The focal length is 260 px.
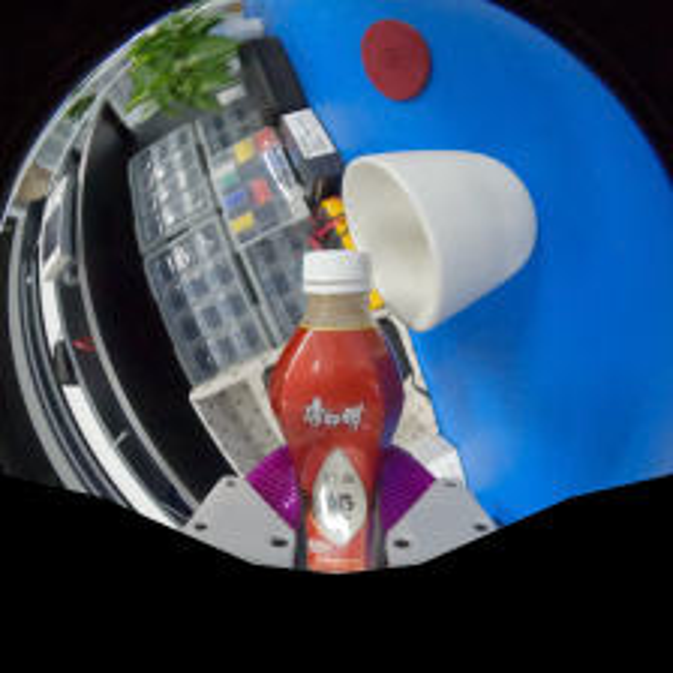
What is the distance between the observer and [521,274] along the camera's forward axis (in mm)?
134

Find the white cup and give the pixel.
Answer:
(440,229)

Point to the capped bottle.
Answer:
(338, 422)

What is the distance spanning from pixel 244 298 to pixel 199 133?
1.310ft

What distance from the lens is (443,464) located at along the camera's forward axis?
37.2cm

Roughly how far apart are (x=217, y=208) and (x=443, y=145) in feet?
1.352

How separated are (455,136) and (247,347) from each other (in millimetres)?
431

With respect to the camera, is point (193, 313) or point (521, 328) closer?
point (521, 328)

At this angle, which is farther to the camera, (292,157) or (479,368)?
(292,157)

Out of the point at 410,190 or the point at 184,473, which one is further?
the point at 184,473

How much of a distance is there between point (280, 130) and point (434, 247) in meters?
0.408

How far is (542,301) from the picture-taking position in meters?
0.124

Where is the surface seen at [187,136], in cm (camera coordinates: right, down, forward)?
(-32.9, -43.4, 36.6)

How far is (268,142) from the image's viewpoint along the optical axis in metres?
0.340

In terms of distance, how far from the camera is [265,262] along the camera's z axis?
0.438 m

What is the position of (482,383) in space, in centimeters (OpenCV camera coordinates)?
(14.7, 4.9, 23.6)

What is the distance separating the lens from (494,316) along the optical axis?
0.597 feet

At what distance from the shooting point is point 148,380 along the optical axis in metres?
0.376

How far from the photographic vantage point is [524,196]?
9.5cm
